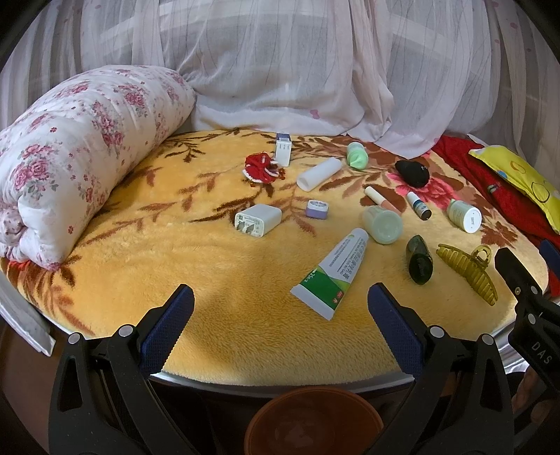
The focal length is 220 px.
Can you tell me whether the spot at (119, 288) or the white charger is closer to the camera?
The spot at (119, 288)
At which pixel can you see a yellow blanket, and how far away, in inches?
(147, 252), 8.2 in
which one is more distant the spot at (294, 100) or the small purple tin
The spot at (294, 100)
